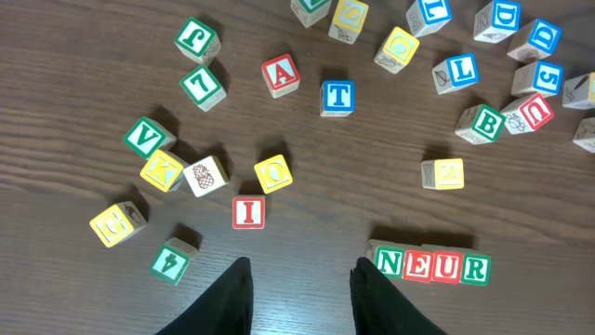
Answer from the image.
**For the yellow-faced cube at [442, 172] to come late in a sideways sweep across the picture, which side should the sweep start on, right or left?**
Left.

**Suppose the camera faces due south. Is the yellow-faced cube at [442, 172] on the east or west side of the yellow block at [273, 173]?**
West.

**If the blank yellow cube at [118, 222] is to end up where the yellow block at [273, 173] is now, must it go left or right in the camera view?**
Right.

**From the camera's own point of view, is the blank yellow cube at [118, 222] toward its left or right?**
Left.

